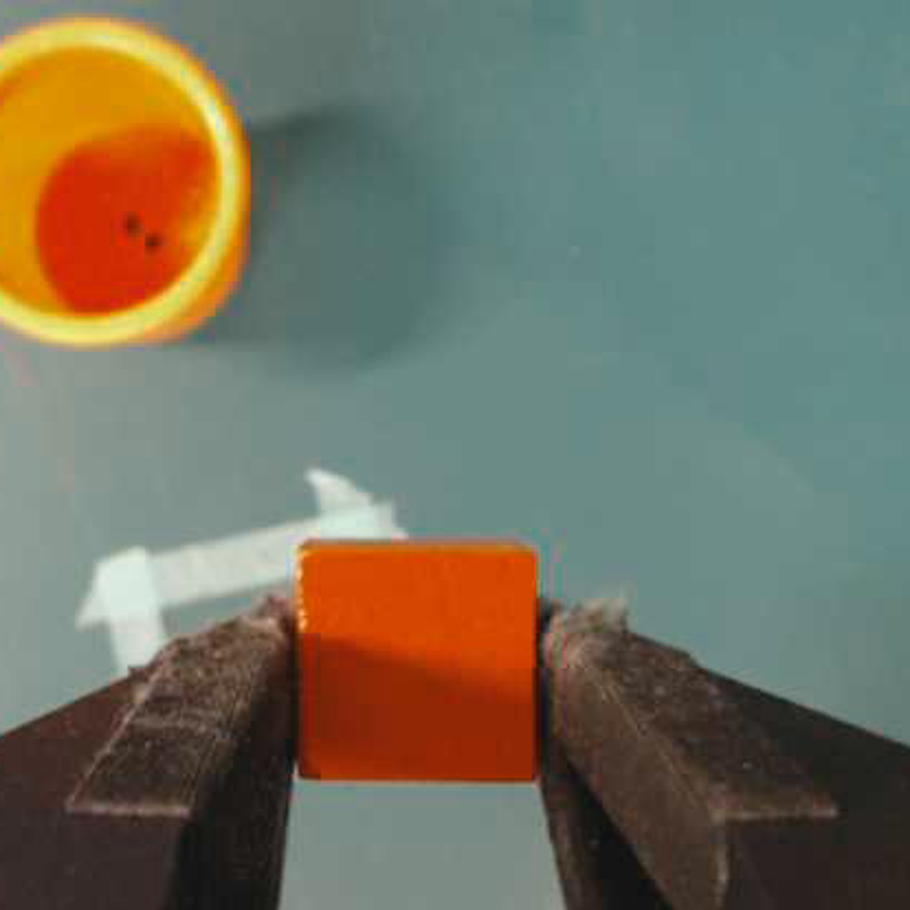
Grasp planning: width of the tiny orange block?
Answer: 22 millimetres
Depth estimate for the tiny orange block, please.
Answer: 135 millimetres
